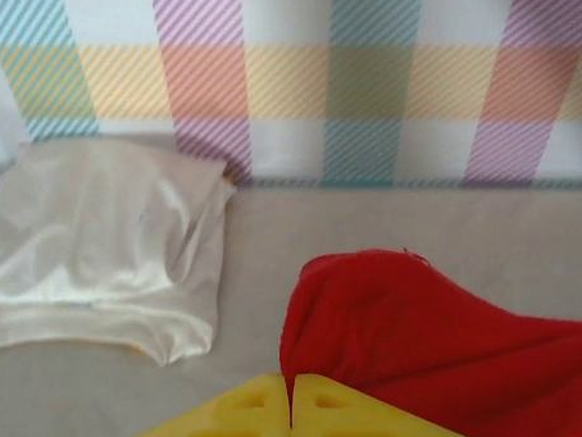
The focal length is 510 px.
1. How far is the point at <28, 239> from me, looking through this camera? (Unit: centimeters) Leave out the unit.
46.9
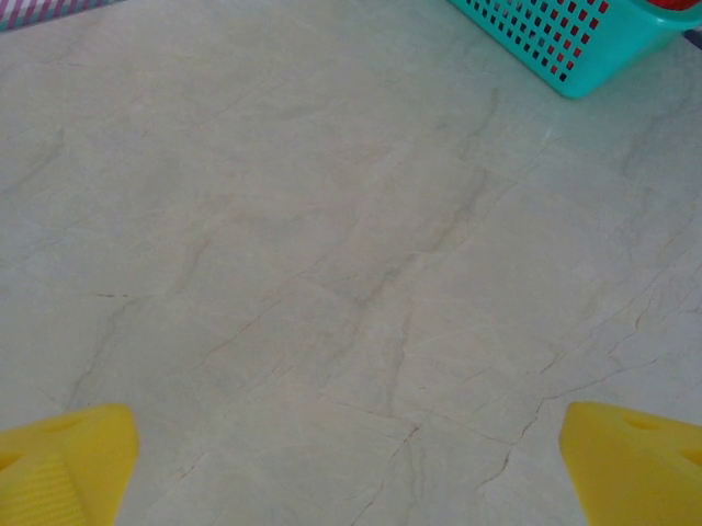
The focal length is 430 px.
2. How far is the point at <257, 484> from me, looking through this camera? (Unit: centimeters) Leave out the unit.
22.4
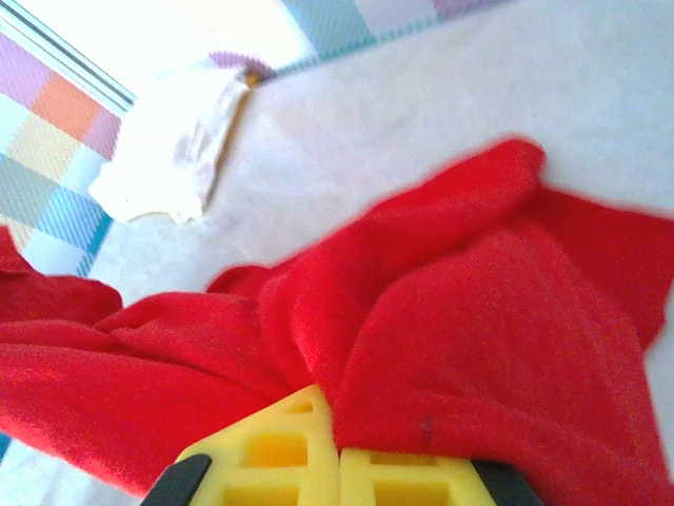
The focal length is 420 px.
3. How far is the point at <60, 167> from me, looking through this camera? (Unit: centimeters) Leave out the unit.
71.5
